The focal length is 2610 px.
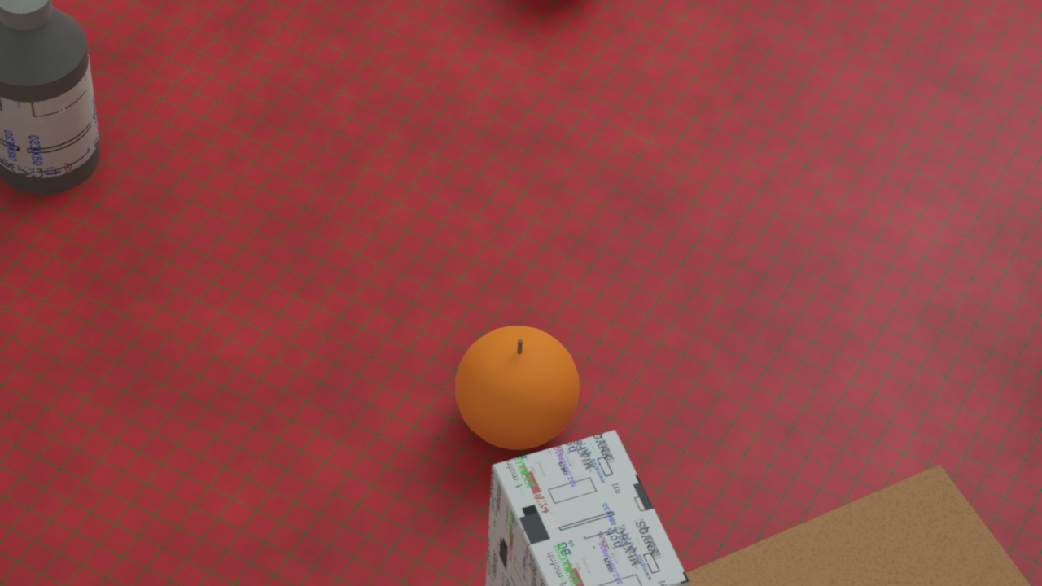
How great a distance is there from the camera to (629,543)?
3.913 feet

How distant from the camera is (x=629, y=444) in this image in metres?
1.433

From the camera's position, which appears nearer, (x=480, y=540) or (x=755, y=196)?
(x=480, y=540)

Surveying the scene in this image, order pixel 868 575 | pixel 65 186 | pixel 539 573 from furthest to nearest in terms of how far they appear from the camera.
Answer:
pixel 65 186 > pixel 868 575 > pixel 539 573

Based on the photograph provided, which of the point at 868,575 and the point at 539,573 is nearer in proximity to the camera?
the point at 539,573

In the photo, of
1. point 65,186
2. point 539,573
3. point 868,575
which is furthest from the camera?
point 65,186

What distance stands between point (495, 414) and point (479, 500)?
0.169ft

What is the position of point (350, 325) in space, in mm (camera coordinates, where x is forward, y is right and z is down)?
(1478, -97, 19)

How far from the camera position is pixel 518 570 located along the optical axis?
48.08 inches

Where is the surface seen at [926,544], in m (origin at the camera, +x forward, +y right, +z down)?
(1.359, 0.212, 0.131)

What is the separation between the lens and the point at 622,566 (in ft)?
3.886

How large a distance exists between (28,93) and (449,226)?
254 millimetres

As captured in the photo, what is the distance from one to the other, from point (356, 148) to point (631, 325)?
0.208 m

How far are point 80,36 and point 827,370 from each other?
1.522ft

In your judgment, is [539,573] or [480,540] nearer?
[539,573]

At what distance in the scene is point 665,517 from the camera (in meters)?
1.403

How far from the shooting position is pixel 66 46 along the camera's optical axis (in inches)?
57.71

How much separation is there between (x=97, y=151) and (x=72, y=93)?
6.8 cm

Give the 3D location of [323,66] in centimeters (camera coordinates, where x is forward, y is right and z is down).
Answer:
(160.6, -12.2, -14.0)

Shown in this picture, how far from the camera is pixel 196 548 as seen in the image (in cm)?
137.9

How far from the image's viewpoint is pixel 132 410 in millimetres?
1434

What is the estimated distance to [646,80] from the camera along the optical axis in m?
1.609

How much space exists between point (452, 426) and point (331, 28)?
31.6 cm
